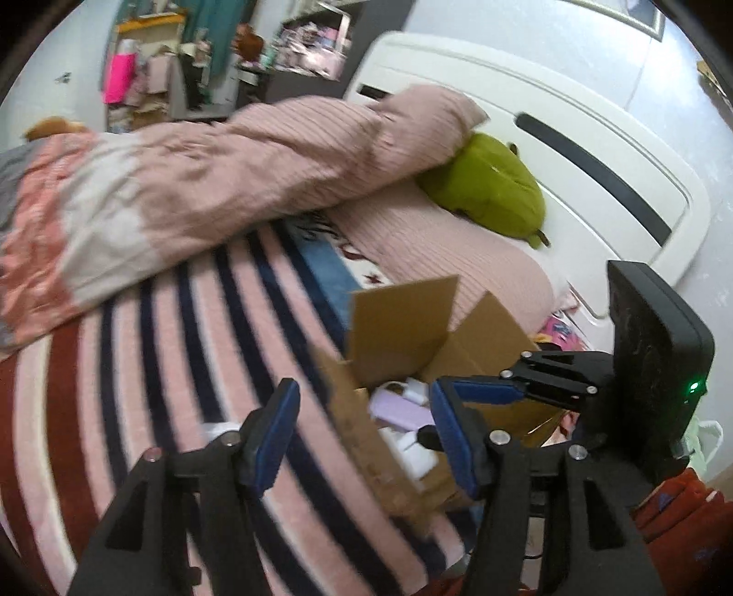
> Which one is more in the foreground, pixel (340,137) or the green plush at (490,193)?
pixel (340,137)
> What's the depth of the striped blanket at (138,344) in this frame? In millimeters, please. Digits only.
281
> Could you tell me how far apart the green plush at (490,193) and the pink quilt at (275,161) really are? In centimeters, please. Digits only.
44.5
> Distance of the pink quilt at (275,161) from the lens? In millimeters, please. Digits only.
386
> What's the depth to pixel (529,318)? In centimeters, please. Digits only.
43.8
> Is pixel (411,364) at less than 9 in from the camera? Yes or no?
No.
